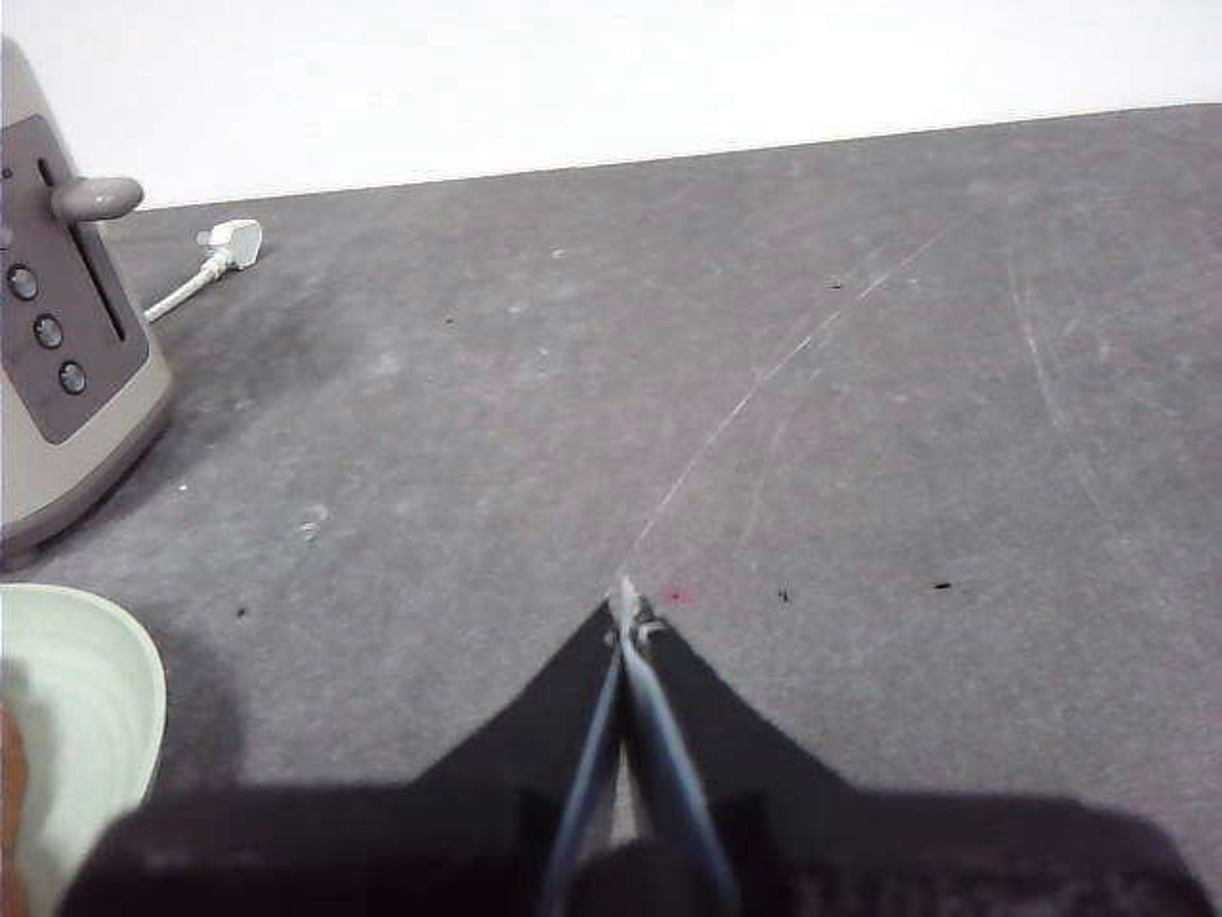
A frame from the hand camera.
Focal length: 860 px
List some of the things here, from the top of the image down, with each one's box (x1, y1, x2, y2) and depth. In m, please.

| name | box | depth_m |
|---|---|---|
| beige toaster | [0, 38, 172, 560] | 0.364 |
| white power plug | [145, 220, 262, 323] | 0.612 |
| light green plate | [0, 585, 166, 917] | 0.289 |

